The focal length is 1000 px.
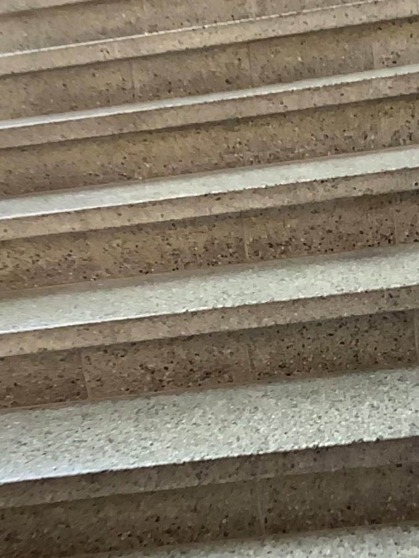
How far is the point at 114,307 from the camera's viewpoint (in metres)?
1.96

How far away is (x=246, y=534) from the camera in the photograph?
157 cm

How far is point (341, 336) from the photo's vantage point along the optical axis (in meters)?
1.79

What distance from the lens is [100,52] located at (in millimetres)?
2717

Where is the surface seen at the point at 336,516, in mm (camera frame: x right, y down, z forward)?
(200, 373, 1554)

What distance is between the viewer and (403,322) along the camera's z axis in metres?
1.78

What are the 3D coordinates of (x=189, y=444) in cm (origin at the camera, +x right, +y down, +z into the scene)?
(-3, 26, 156)

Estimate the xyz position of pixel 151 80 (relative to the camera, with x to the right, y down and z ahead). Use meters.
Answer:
(-0.15, -0.51, 2.63)

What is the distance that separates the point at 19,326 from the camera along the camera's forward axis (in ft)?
6.23

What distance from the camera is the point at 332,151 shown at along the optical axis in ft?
7.47

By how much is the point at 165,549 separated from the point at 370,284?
611 millimetres

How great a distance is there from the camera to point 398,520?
1.55 meters

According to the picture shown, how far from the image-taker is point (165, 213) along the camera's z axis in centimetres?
208
